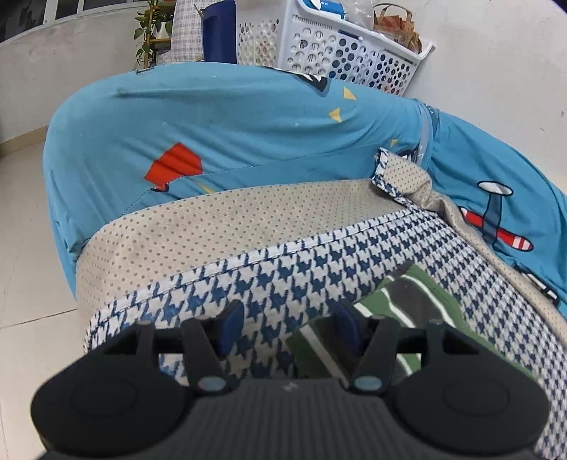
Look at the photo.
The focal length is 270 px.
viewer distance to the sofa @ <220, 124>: 9 in
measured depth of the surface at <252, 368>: 7 in
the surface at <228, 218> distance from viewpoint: 11 in
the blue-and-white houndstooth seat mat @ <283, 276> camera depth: 10 in
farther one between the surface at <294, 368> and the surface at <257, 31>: the surface at <257, 31>
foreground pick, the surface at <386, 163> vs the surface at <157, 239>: the surface at <157, 239>
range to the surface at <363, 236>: 13 in
